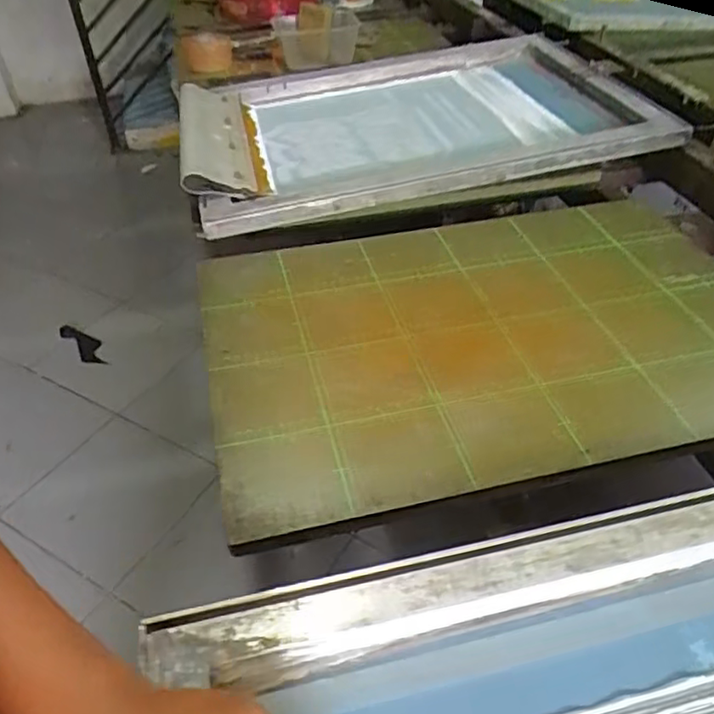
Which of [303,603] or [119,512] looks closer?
[303,603]

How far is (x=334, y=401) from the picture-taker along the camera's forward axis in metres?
0.587

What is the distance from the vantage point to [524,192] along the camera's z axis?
887 millimetres

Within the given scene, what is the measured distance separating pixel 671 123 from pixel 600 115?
104 mm

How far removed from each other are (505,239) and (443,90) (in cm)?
43.6

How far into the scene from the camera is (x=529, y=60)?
1071mm

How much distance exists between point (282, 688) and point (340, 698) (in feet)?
0.120

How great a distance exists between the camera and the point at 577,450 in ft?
1.739

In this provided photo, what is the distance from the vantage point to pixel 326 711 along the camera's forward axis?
0.382 metres

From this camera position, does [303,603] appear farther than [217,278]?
No

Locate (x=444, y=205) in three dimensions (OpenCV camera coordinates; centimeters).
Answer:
(12.2, -21.0, 87.0)

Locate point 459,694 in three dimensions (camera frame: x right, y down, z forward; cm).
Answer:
(6.3, 20.9, 38.9)

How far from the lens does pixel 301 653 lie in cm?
39.8

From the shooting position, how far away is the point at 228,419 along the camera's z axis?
565mm

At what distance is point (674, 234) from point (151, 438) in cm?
144.3

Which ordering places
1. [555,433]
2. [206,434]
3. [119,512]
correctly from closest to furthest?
1. [555,433]
2. [119,512]
3. [206,434]

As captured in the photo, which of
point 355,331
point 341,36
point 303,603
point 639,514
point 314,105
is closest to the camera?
point 303,603

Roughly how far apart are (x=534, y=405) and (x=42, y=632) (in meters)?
0.419

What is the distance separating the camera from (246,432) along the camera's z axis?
0.559 m

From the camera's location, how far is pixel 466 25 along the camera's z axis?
128.2 cm

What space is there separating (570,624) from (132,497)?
1.405m

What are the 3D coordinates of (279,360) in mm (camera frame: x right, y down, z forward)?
(-78, 4, 630)
